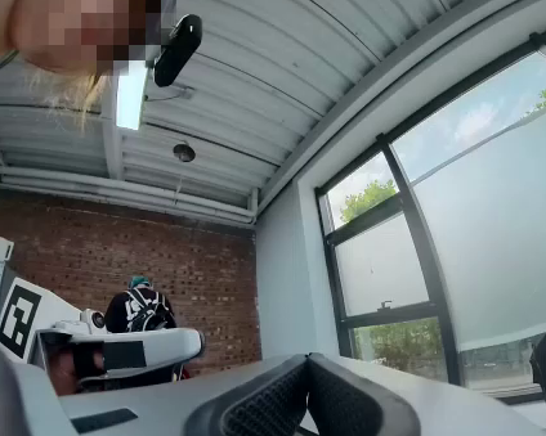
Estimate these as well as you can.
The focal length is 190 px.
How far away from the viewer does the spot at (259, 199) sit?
~2.8 meters
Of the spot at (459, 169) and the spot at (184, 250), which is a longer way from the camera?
The spot at (184, 250)
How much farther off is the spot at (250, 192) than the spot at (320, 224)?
~0.7 meters
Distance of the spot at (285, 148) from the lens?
~2.2 meters
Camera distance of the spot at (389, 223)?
~1.4 meters
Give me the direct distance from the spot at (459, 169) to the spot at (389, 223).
~0.7 meters
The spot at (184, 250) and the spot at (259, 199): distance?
~1.2 meters
